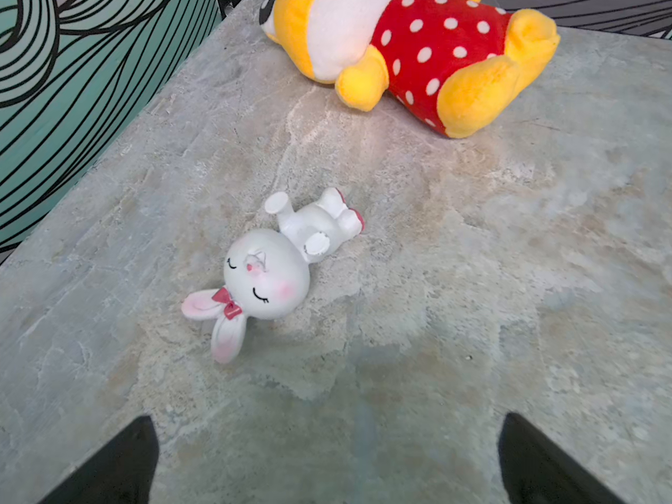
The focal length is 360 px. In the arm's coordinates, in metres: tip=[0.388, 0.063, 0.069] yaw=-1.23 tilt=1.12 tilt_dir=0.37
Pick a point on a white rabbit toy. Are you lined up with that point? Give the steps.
White rabbit toy: pixel (267, 274)
Going straight down, the gripper lands at: (332, 461)
Gap right in the picture ≈ -0.027 m
Gap up in the picture ≈ 0.062 m
Picture right, in the arm's axes = (cos(yaw), sin(yaw)) = (cos(-1.23), sin(-1.23)) = (0.334, -0.942)
Picture up, in the arm's axes = (-sin(yaw), cos(yaw)) = (0.942, 0.334)
Move = gap right × picture right + gap up × picture up = -0.027 × (0.334, -0.942) + 0.062 × (0.942, 0.334) = (0.049, 0.046) m
Goal = tip + move = (0.388, 0.063) + (0.049, 0.046) = (0.437, 0.109) m
Distance to move = √(0.049² + 0.046²) = 0.067 m
Lined up (within 0.02 m)? 0.067 ≥ 0.02, so no
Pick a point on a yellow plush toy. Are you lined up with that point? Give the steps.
Yellow plush toy: pixel (372, 33)
Going straight down, the gripper lands at: (332, 461)
Gap right in the picture ≈ 0.030 m
Gap up in the picture ≈ 0.220 m
Picture right, in the arm's axes = (cos(yaw), sin(yaw)) = (cos(-1.23), sin(-1.23)) = (0.334, -0.942)
Picture up, in the arm's axes = (-sin(yaw), cos(yaw)) = (0.942, 0.334)
Move = gap right × picture right + gap up × picture up = 0.030 × (0.334, -0.942) + 0.220 × (0.942, 0.334) = (0.217, 0.045) m
Goal = tip + move = (0.388, 0.063) + (0.217, 0.045) = (0.605, 0.108) m
Distance to move = √(0.217² + 0.045²) = 0.222 m
Lined up (within 0.02 m)? 0.222 ≥ 0.02, so no
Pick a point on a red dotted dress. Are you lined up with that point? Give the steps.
Red dotted dress: pixel (439, 33)
Going straight down, the gripper lands at: (332, 461)
Gap right in the picture ≈ 0.067 m
Gap up in the picture ≈ 0.196 m
Picture right, in the arm's axes = (cos(yaw), sin(yaw)) = (cos(-1.23), sin(-1.23)) = (0.334, -0.942)
Picture up, in the arm's axes = (-sin(yaw), cos(yaw)) = (0.942, 0.334)
Move = gap right × picture right + gap up × picture up = 0.067 × (0.334, -0.942) + 0.196 × (0.942, 0.334) = (0.207, 0.002) m
Goal = tip + move = (0.388, 0.063) + (0.207, 0.002) = (0.595, 0.065) m
Distance to move = √(0.207² + 0.002²) = 0.207 m
Lined up (within 0.02 m)? 0.207 ≥ 0.02, so no
